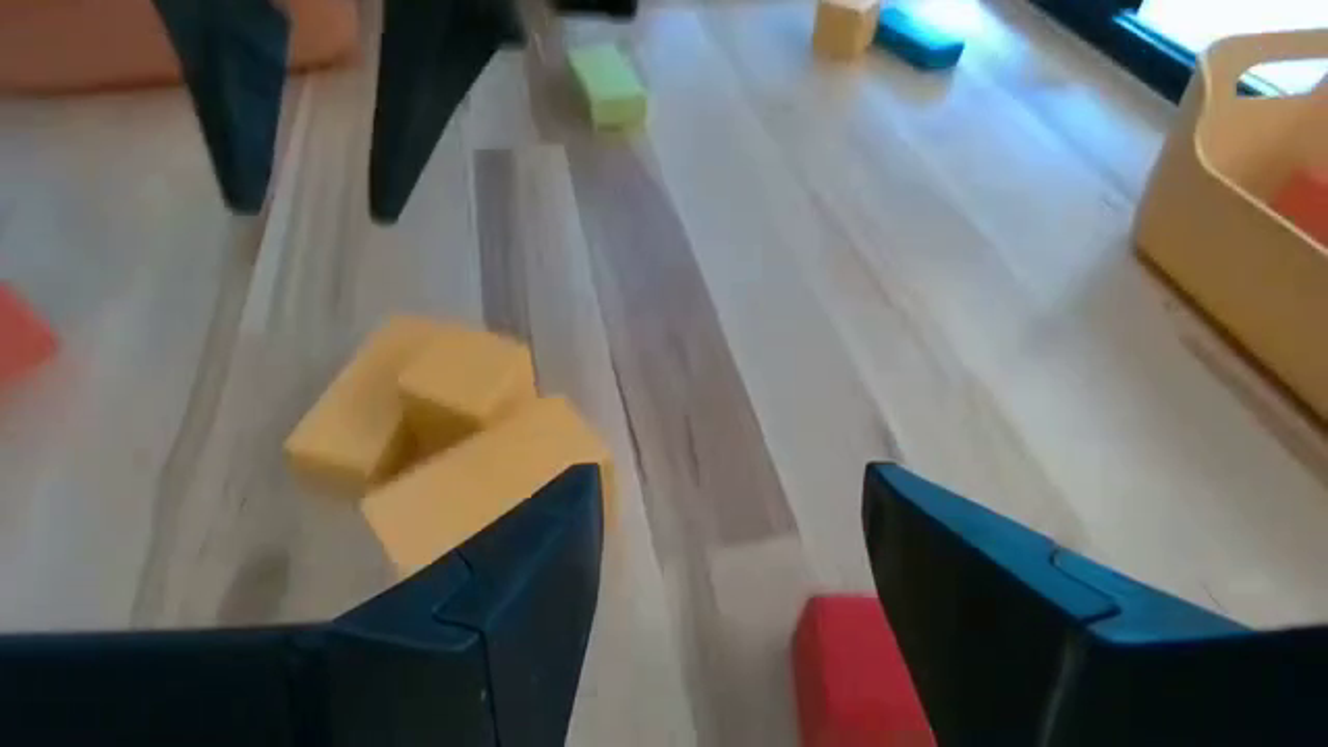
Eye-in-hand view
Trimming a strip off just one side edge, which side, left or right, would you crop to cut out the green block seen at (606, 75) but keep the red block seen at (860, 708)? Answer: Left.
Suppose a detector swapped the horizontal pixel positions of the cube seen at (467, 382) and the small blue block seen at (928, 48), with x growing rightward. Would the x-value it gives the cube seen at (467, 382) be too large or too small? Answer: Too large.
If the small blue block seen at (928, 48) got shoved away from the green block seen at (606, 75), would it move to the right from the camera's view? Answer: Yes.
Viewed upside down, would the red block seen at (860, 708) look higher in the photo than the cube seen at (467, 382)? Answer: Yes.
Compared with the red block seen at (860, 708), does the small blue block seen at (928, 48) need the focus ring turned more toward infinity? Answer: Yes.
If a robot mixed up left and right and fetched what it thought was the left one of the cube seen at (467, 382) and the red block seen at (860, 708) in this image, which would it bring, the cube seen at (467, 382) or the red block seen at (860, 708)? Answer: The red block.
